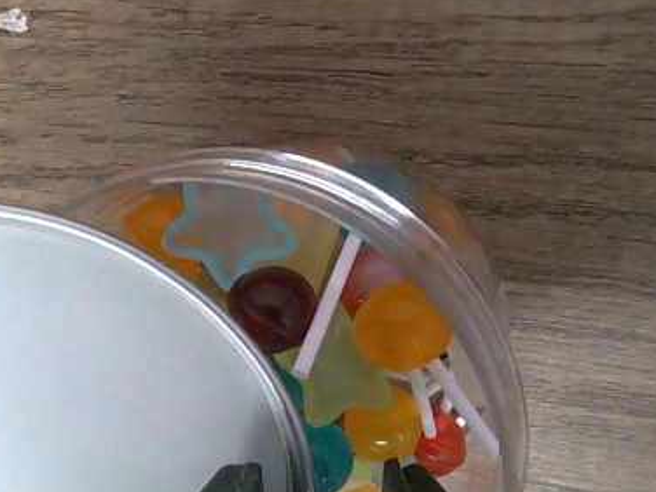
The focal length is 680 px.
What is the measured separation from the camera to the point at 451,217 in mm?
130

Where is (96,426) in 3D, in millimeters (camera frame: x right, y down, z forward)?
(-31, 24, 89)

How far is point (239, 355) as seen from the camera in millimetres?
89

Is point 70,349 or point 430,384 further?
point 430,384

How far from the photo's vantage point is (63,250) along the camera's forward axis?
0.086 meters

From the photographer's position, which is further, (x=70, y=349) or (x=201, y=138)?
(x=201, y=138)

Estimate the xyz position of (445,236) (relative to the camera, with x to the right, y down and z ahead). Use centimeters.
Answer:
(1.9, -0.2, 11.4)

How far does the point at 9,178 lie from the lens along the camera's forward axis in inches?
6.39

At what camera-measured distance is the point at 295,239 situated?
0.115m

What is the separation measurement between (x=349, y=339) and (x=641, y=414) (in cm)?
7.0

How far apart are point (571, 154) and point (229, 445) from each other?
0.087m

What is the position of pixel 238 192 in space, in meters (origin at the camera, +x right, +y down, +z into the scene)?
(-0.016, -0.009, 0.118)

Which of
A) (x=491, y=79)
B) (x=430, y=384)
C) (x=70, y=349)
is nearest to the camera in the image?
(x=70, y=349)

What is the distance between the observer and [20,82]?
157mm

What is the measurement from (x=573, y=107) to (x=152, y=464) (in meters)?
0.100

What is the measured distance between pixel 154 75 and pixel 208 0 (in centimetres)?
2.0

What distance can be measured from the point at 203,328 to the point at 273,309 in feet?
0.076

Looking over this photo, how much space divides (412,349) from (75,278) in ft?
0.172

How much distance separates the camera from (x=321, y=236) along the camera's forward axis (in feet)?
0.377

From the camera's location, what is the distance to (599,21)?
0.129 m

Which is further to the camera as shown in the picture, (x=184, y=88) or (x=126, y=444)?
(x=184, y=88)

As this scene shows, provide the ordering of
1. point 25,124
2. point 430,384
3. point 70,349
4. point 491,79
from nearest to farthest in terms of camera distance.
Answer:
point 70,349 → point 430,384 → point 491,79 → point 25,124

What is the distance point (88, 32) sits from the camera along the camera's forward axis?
151mm
